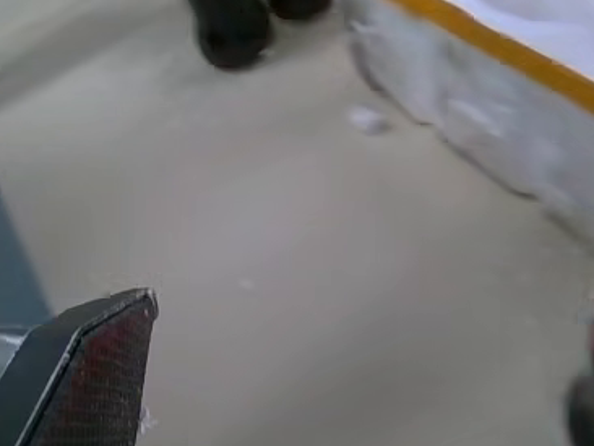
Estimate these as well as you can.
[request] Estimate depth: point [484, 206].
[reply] 34.7 cm.
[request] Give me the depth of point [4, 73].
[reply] 52.7 cm.
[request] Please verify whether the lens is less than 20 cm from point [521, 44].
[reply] No.
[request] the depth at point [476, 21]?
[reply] 28.3 cm.
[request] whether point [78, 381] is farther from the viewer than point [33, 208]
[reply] No.
